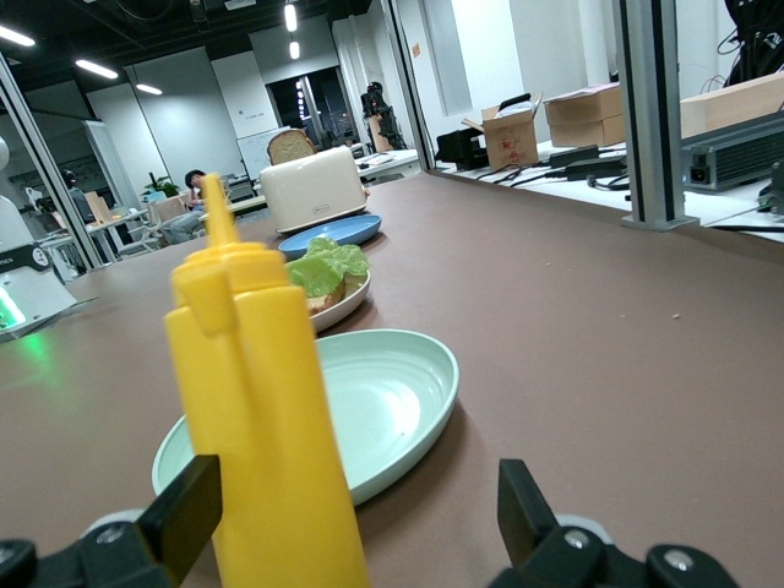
Is the gap between the fingertips and the yellow squeeze bottle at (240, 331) smaller than 110 millimeters? Format: JSON
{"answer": true}
